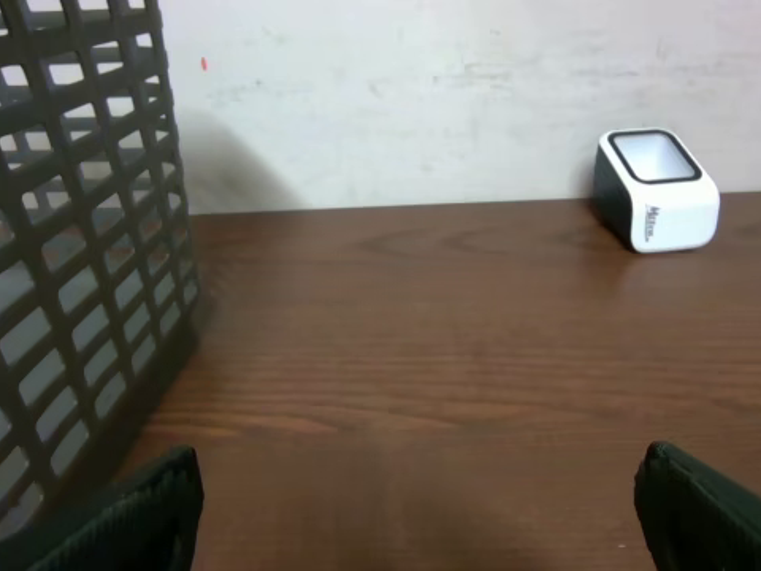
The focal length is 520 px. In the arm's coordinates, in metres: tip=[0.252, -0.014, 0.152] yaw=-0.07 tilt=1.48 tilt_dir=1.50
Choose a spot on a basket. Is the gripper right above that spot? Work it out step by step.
Basket: at (43, 252)
Spot straight below the gripper: below the picture
Gap right in the picture ≈ -0.164 m
Gap up in the picture ≈ 0.135 m
Picture right, in the arm's axes = (cos(yaw), sin(yaw)) = (cos(-0.07), sin(-0.07)) = (0.998, -0.070)
Picture up, in the arm's axes = (-sin(yaw), cos(yaw)) = (0.070, 0.998)
Move = gap right × picture right + gap up × picture up = -0.164 × (0.998, -0.070) + 0.135 × (0.070, 0.998) = (-0.154, 0.146) m
Goal = tip + move = (0.252, -0.014) + (-0.154, 0.146) = (0.098, 0.132) m
Length of the move = √((-0.154)² + 0.146²) = 0.212 m
Lined up (within 0.02 m)? 0.212 ≥ 0.02, so no
